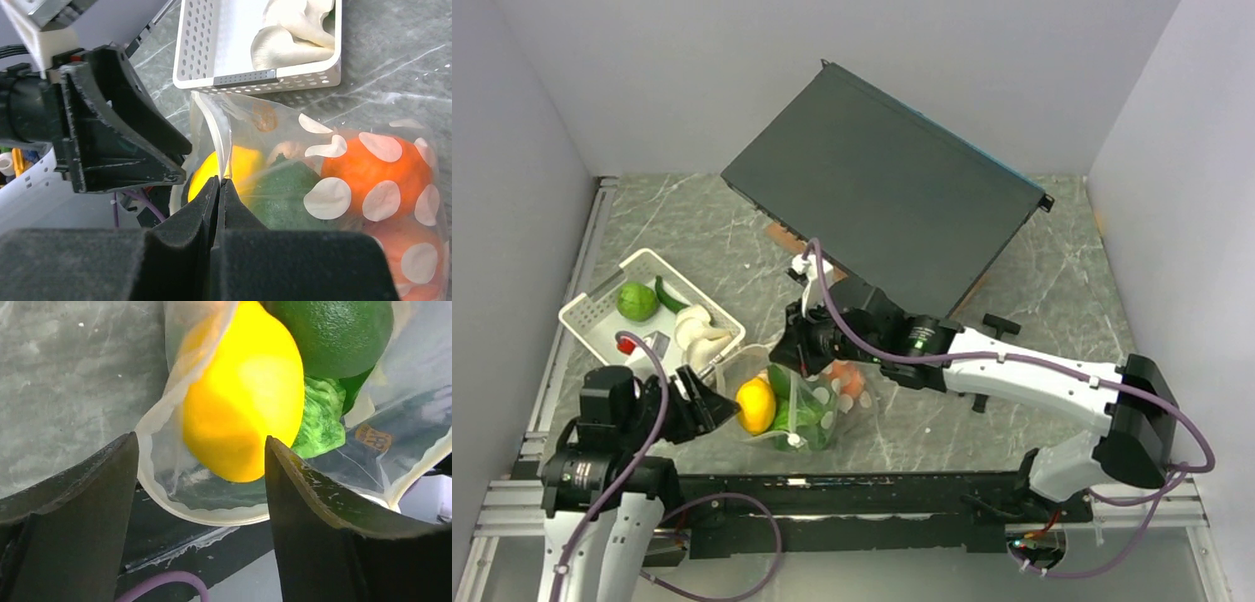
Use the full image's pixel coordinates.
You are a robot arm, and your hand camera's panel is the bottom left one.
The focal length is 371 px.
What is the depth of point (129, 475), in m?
0.129
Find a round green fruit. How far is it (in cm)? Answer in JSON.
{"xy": [325, 320], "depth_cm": 18.3}
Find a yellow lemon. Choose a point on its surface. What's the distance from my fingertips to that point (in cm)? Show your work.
Where the fingertips would meet: at (200, 442), depth ≈ 14.9 cm
Yellow lemon: at (244, 396), depth ≈ 15.7 cm
Ahead = object depth - fingertip depth = 15.7 - 14.9 = 0.8 cm
Right of the fingertips ≈ 1.8 cm
Down from the fingertips ≈ -1.8 cm
Straight-line distance = sqrt(ahead^2 + right^2 + down^2) = sqrt(0.8^2 + 1.8^2 + (-1.8)^2) = 2.7 cm
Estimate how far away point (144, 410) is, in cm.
28.5
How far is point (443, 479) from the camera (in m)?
0.782
